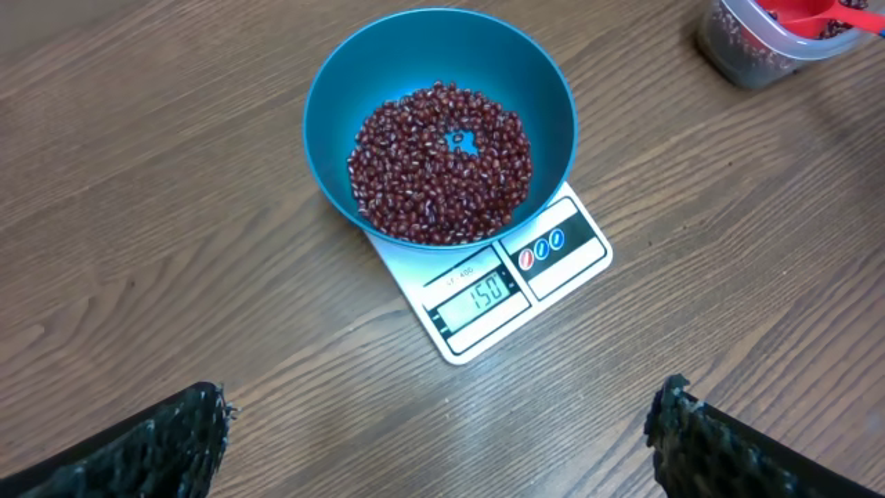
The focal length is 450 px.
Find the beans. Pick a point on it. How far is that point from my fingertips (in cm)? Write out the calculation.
Where the fingertips would meet: pixel (439, 409), depth ≈ 9.5 cm
Beans: pixel (441, 163), depth ≈ 32.3 cm
Ahead = object depth − fingertip depth = 32.3 − 9.5 = 22.8 cm
Right of the fingertips ≈ -0.1 cm
Down from the fingertips ≈ -9.6 cm
Straight-line distance = √(ahead² + right² + down²) = √(22.8² + (-0.1)² + (-9.6)²) = 24.7 cm
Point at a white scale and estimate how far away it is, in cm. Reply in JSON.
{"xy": [566, 249], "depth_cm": 34.1}
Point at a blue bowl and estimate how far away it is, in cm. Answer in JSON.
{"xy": [544, 85], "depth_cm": 30.1}
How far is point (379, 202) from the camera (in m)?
0.317
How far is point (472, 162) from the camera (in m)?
0.327
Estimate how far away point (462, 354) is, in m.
0.321
